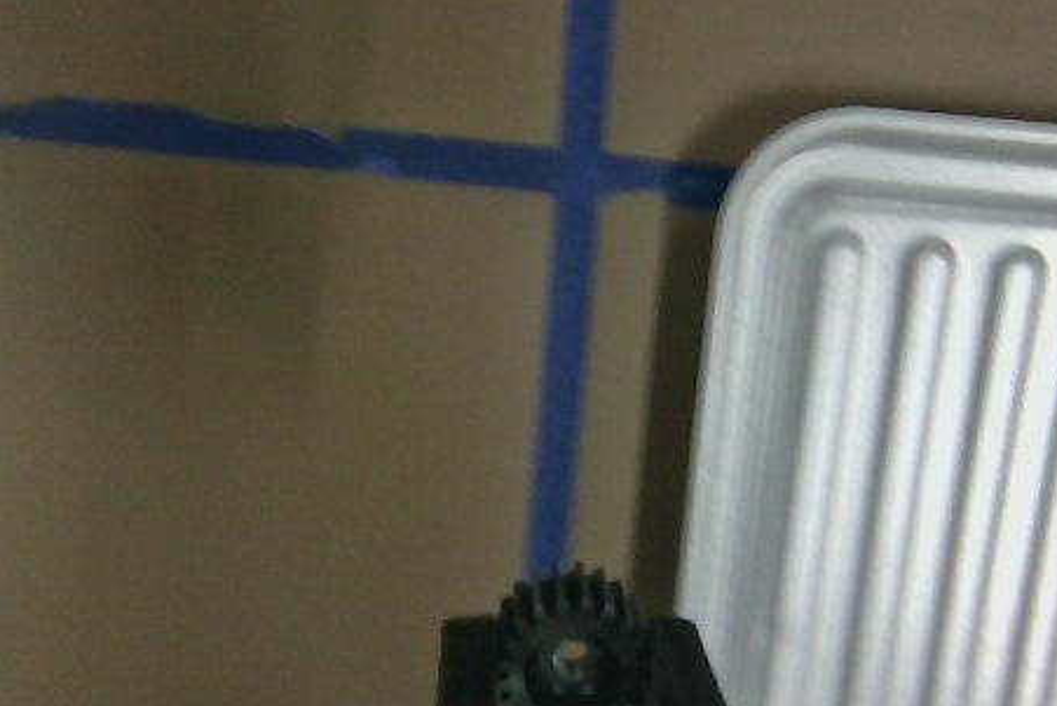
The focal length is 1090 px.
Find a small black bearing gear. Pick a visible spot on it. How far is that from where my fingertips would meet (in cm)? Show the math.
Where the fingertips would meet: pixel (570, 688), depth ~ 16.0 cm
Small black bearing gear: pixel (570, 676), depth ~ 15.2 cm
Forward = object depth - fingertip depth = 15.2 - 16.0 = -0.8 cm
Right of the fingertips ~ 0.0 cm
Down from the fingertips ~ -0.4 cm
Total distance = sqrt(forward**2 + right**2 + down**2) = sqrt((-0.8)**2 + 0.0**2 + (-0.4)**2) = 0.9 cm
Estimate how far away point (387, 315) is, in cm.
24.4
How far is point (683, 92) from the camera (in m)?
0.23
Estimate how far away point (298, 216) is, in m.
0.24
